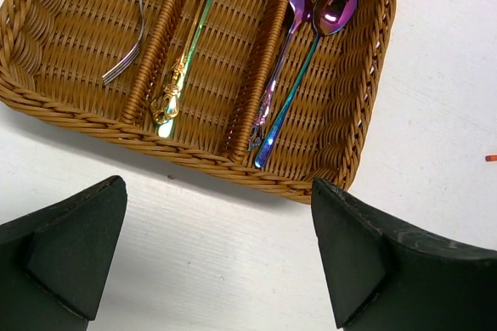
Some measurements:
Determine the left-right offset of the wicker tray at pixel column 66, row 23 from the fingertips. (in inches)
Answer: 5.3 in to the left
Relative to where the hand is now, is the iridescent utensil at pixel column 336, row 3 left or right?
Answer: Right
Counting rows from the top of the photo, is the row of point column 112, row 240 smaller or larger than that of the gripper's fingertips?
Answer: Larger
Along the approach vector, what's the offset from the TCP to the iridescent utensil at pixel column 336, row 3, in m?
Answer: 0.235 m
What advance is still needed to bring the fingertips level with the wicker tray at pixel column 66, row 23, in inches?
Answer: 7.1 in
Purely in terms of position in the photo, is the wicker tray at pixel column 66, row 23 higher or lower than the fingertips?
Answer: Higher
